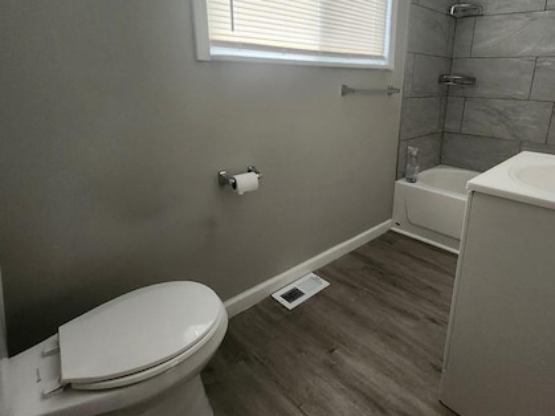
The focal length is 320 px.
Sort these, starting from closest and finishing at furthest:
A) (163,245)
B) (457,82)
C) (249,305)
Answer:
(163,245) → (249,305) → (457,82)

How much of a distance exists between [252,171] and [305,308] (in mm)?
793

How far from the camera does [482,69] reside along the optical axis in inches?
89.9

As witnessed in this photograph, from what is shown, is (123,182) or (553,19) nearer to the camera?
(123,182)

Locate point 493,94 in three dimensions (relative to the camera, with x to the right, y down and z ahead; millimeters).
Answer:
(1758, -917, 2289)

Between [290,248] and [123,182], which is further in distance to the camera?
[290,248]

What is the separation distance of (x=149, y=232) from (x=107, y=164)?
0.32 m

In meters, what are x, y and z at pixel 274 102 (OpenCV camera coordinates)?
(0.00, -0.52, 1.52)

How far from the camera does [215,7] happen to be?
124cm

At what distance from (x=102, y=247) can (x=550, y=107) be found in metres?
2.87

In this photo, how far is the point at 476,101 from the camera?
2.40 meters

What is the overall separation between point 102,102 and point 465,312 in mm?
1416

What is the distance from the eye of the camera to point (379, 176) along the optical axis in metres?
2.25

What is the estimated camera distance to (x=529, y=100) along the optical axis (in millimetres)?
2120

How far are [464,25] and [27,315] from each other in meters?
3.17

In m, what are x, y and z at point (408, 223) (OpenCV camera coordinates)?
(1.04, 0.11, 2.42)

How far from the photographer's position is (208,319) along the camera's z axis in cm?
109

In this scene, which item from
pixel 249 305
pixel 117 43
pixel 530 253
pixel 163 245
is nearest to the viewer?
pixel 530 253

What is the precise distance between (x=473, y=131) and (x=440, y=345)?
1.86 meters

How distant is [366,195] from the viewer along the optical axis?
2.22m

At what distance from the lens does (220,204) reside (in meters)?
1.56

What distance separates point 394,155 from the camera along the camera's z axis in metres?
2.29

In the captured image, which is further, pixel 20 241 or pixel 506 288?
pixel 20 241
